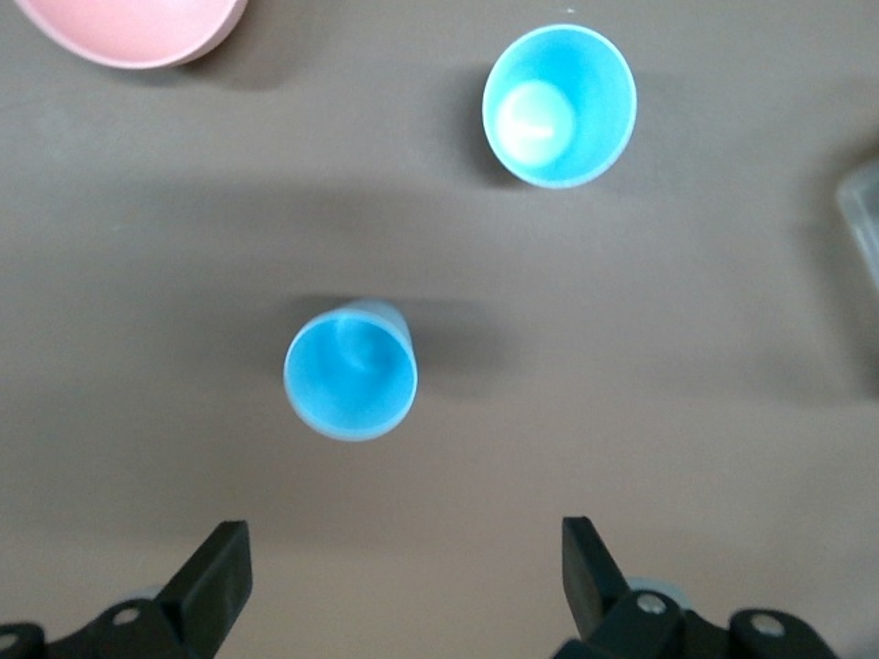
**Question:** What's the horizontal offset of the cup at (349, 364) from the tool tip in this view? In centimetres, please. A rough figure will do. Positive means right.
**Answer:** -6

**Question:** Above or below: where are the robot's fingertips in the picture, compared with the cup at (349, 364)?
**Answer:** below

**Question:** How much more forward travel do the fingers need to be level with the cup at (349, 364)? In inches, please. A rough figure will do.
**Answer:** 9

